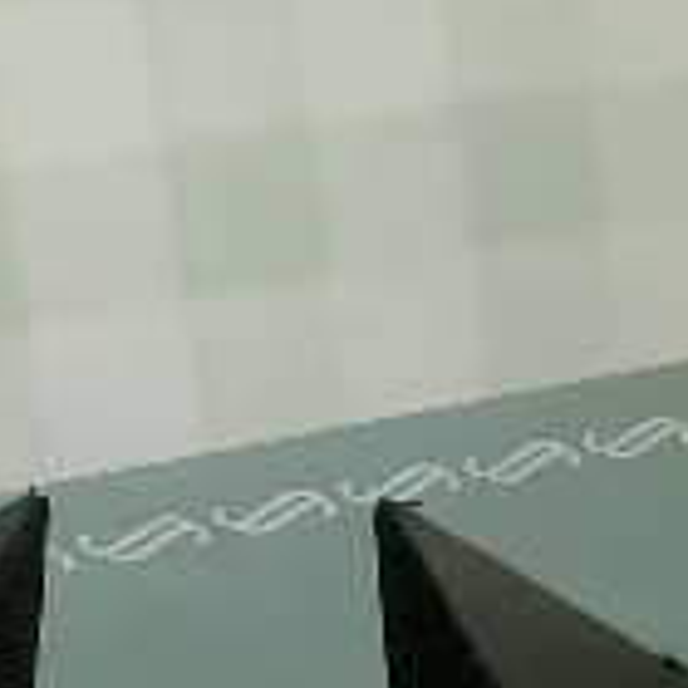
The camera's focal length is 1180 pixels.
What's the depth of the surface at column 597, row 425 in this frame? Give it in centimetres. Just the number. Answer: 33.2
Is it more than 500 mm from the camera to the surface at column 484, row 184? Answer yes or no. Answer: No.
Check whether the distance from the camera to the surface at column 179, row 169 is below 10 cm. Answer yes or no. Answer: No.
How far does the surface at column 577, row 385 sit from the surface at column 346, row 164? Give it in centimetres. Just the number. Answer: 8.8
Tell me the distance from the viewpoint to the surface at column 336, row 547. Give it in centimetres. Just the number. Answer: 31.1
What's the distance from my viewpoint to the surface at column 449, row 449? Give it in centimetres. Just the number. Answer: 32.0
